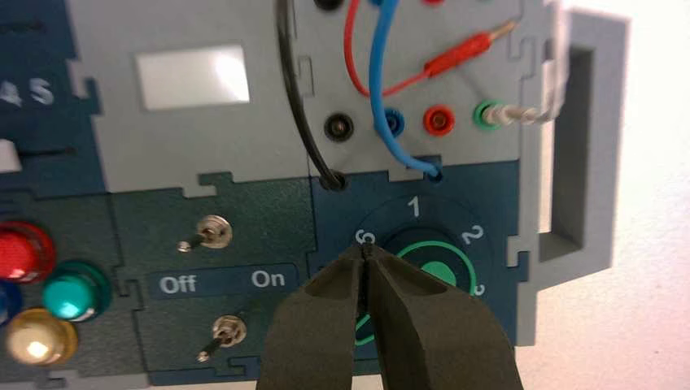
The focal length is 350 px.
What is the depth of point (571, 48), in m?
0.16
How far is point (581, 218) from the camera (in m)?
0.17
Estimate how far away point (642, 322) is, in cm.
27.2
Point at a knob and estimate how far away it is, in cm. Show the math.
Pixel: (439, 266)
Endpoints: (399, 230), (474, 272)
Size in pixels = √((474 - 399)² + (272 - 230)²) = 86 px
Real size ≈ 3.8 cm
Depth = focal length × real size / size in pixels = 350 × 3.8 / 86 = 15.5 cm
